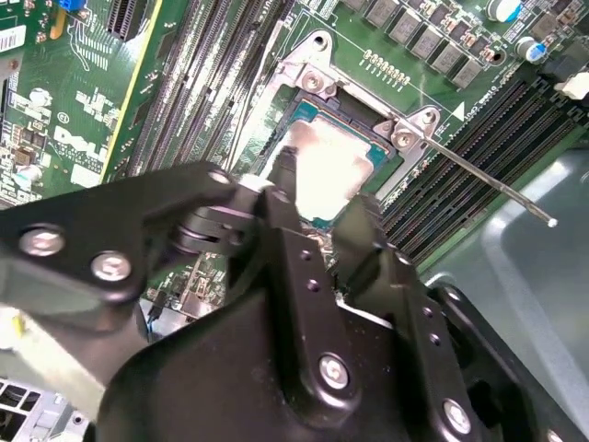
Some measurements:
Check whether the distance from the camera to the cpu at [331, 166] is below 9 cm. No.
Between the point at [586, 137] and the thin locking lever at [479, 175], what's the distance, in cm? ~7.8 cm.
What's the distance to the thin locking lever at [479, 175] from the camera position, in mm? ~123 mm.
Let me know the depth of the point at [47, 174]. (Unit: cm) ~18.5 cm.
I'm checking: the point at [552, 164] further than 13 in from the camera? No.
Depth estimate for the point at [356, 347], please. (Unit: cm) ~7.8 cm.
